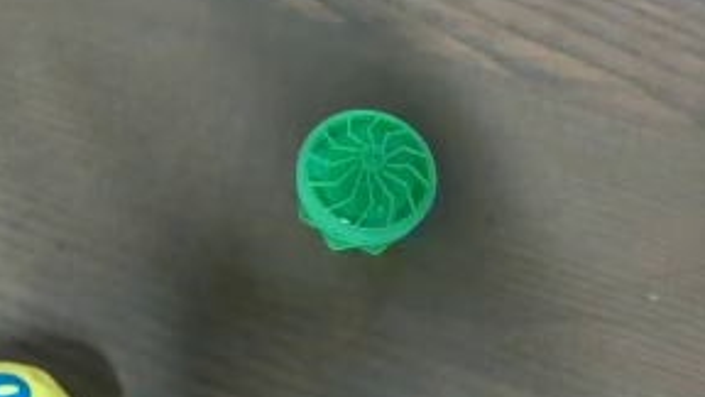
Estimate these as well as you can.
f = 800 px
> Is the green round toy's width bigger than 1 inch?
Yes
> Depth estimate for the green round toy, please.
11.5 inches
